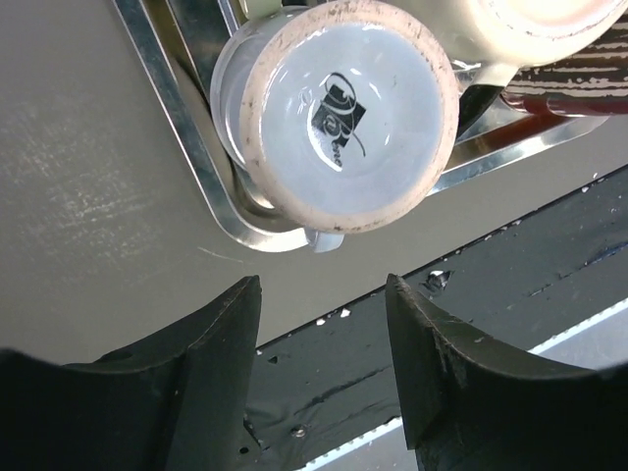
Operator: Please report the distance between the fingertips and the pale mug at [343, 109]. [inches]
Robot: Something like 2.7 inches.
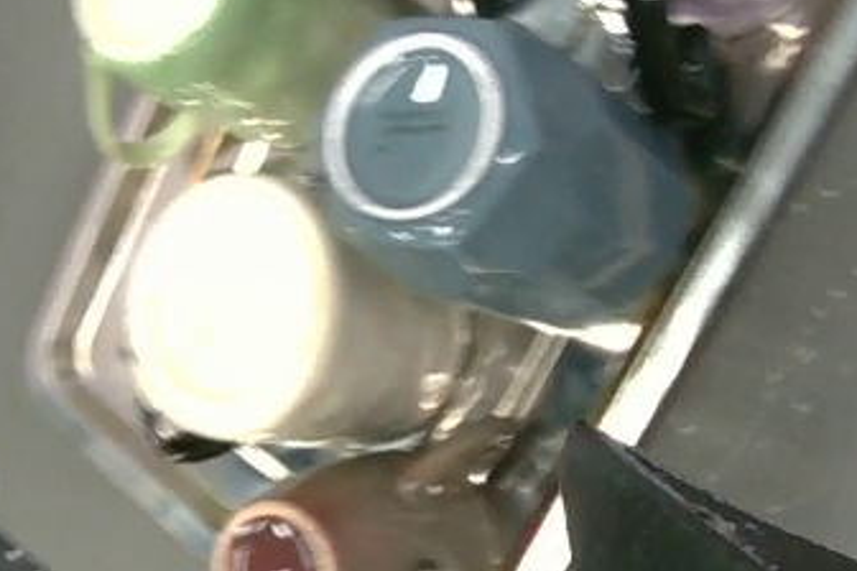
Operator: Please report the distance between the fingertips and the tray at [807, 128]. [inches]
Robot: Something like 8.7 inches.
